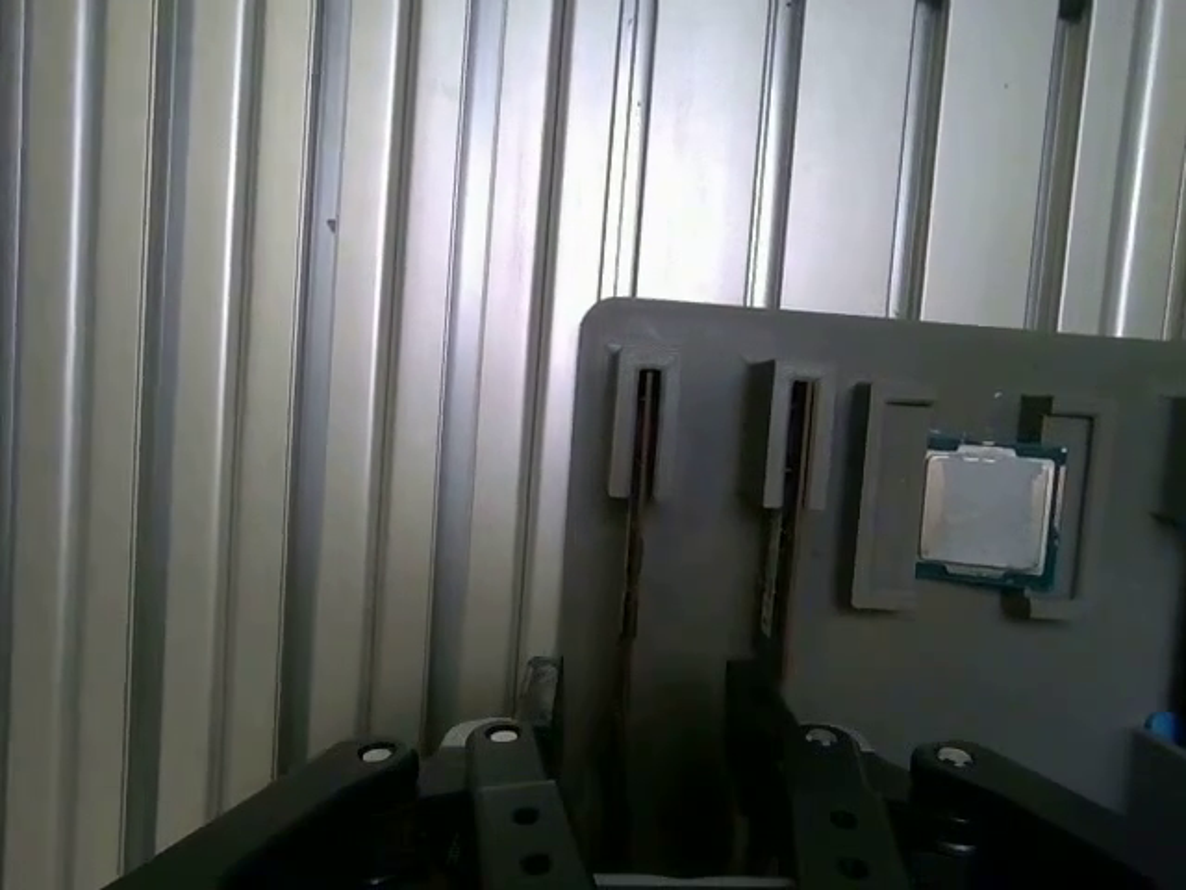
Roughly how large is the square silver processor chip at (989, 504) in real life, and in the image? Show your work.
Physical span ≈ 3.5 cm
Edges: (983, 580), (995, 445)
Apparent span = √((995 − 983)² + (580 − 445)²) = 136 px
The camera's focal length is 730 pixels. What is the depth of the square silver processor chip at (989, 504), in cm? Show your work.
Distance = focal length × physical span / apparent span = 730 × 3.5 / 136 = 18.8 cm
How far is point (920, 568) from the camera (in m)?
0.19
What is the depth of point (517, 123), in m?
0.19
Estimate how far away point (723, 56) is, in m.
0.19
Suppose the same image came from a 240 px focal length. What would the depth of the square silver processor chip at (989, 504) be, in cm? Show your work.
Distance = focal length × physical span / apparent span = 240 × 3.5 / 136 = 6.2 cm
